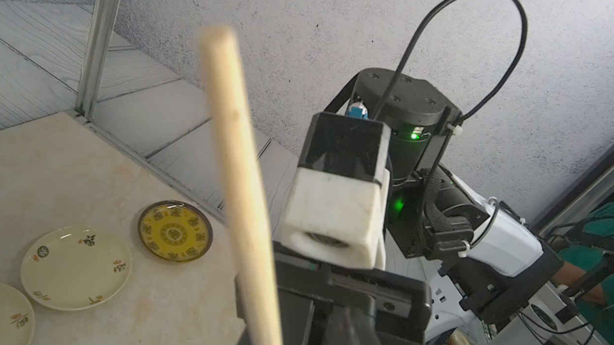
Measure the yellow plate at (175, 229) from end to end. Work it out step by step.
Actual size ≈ 14.9 cm
Endpoints: (138, 225), (212, 237)
Apparent size = √((212 - 138)² + (237 - 225)²) = 75 px
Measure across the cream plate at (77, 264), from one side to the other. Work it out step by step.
Actual size ≈ 13.6 cm
Endpoints: (75, 225), (75, 310)
Apparent size = 310 - 225 = 85 px
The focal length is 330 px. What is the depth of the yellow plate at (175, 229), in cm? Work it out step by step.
Distance from the camera = focal length · actual size / apparent size = 330 · 14.9 / 75 = 65.6 cm
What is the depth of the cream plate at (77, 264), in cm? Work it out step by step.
Distance from the camera = focal length · actual size / apparent size = 330 · 13.6 / 85 = 52.8 cm
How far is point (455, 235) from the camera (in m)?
0.25
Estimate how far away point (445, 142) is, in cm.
21.7
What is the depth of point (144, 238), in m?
0.63
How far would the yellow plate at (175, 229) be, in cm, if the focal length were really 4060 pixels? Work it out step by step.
Distance from the camera = focal length · actual size / apparent size = 4060 · 14.9 / 75 = 806.6 cm
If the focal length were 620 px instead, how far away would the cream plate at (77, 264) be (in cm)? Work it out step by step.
Distance from the camera = focal length · actual size / apparent size = 620 · 13.6 / 85 = 99.2 cm
